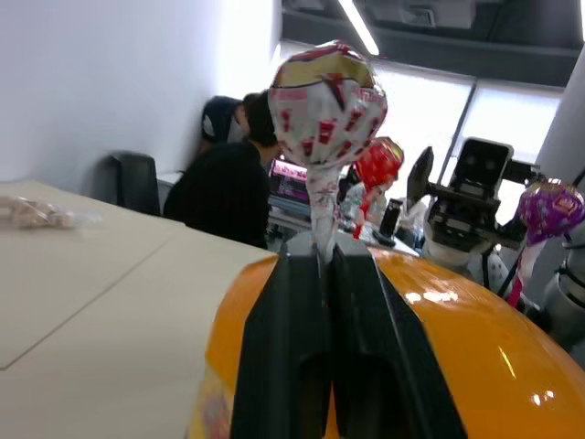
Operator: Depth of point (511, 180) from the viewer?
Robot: It's roughly 12.9 in from the lens.
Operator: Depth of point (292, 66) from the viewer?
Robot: It's roughly 3.8 in from the lens.
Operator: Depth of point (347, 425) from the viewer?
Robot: It's roughly 2.6 in from the lens.
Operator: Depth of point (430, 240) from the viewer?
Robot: It's roughly 13.5 in from the lens.
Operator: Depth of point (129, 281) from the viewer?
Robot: It's roughly 20.7 in from the lens.
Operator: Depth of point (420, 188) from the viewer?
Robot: It's roughly 12.1 in from the lens.
